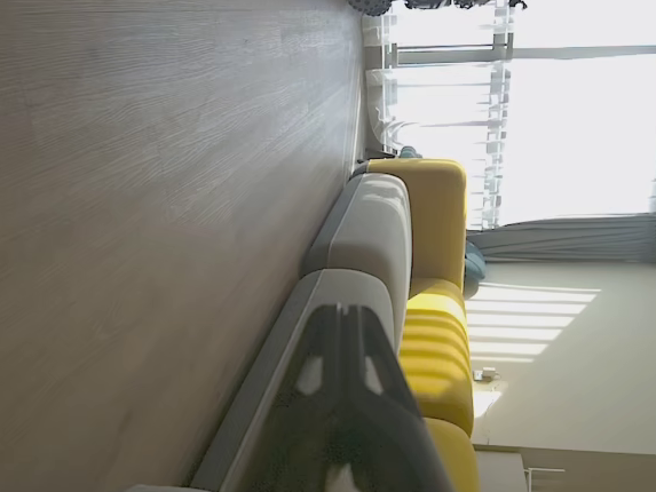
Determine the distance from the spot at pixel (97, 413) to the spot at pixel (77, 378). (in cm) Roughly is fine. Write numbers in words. Nine centimetres.
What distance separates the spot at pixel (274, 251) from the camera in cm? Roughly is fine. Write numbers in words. One hundred ninety-two centimetres.
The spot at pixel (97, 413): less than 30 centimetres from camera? No.
